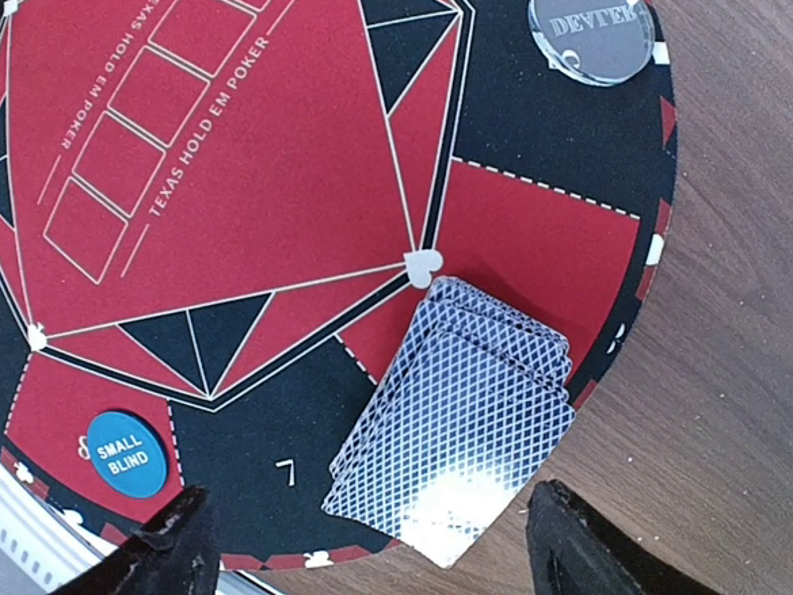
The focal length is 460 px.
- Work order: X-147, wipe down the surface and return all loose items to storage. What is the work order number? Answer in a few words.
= X-147
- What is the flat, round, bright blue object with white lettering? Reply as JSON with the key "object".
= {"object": "small blind button"}
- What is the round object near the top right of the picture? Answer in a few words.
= a dealer button
- The blue small-blind disc at (125, 454) within 8 cm of the fingers' ends?
= no
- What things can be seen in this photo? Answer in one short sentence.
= A red and black poker mat, some playing cards, a small blind button and a dealer button can be seen on a wooden surface.
